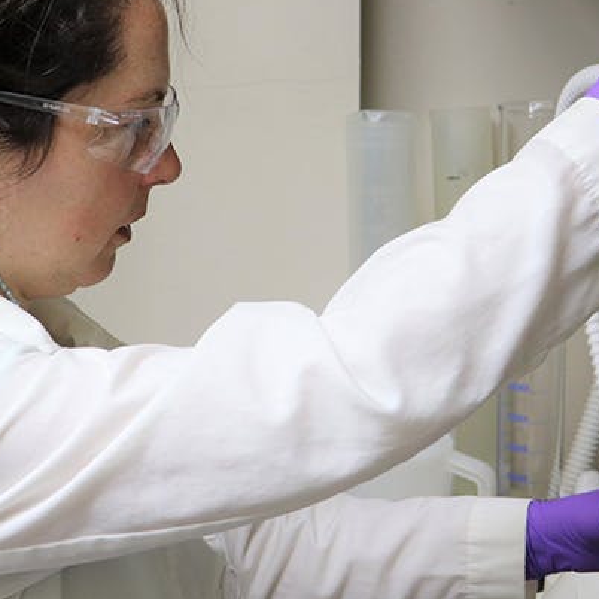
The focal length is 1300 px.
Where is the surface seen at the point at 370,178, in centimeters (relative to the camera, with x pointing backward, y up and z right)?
(-178, 17, 10)

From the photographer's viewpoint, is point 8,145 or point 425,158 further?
point 425,158

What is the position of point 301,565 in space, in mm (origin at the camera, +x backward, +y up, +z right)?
(-1309, -266, 2)

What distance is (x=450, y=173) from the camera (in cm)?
180

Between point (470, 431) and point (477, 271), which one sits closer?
point (477, 271)

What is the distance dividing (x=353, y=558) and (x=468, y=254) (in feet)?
1.66

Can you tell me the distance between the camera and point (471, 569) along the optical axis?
129 centimetres

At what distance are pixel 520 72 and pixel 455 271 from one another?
997 millimetres

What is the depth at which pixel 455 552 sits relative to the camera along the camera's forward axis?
1.29 m

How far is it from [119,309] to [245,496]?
102 cm

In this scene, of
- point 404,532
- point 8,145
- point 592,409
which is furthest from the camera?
point 592,409

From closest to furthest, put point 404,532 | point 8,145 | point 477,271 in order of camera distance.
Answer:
point 477,271 → point 8,145 → point 404,532

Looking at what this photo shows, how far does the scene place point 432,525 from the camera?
51.6 inches

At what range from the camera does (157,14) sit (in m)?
1.09

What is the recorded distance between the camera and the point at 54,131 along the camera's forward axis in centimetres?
106

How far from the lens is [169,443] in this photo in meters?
0.89

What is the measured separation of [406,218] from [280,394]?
934mm

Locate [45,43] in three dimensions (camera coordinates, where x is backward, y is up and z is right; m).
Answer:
(-1.04, 0.20, -0.20)

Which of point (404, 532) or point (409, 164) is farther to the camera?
point (409, 164)

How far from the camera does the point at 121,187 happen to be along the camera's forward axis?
1.11 m

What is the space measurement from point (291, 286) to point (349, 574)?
65 cm

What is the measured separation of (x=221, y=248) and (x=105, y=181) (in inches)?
30.3

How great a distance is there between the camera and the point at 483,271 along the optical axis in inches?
35.1
